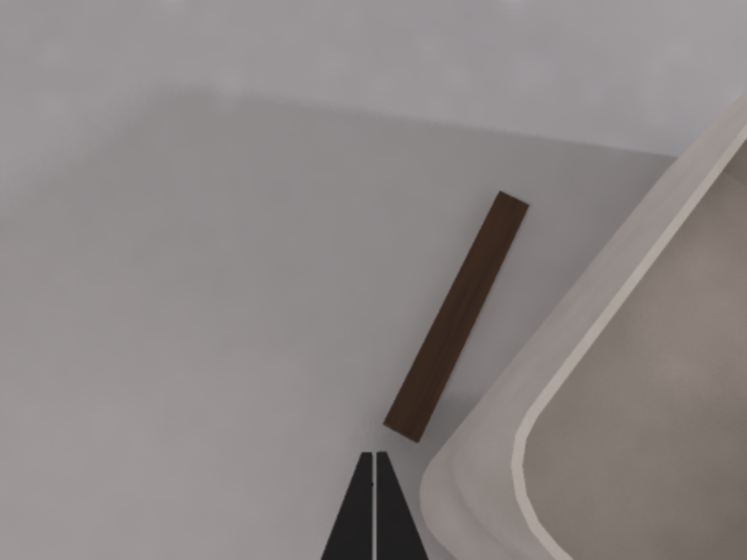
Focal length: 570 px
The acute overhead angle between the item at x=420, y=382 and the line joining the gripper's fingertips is 62°.
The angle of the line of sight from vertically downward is 24°.
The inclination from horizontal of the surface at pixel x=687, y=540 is 0°.
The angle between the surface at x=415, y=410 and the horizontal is 0°.
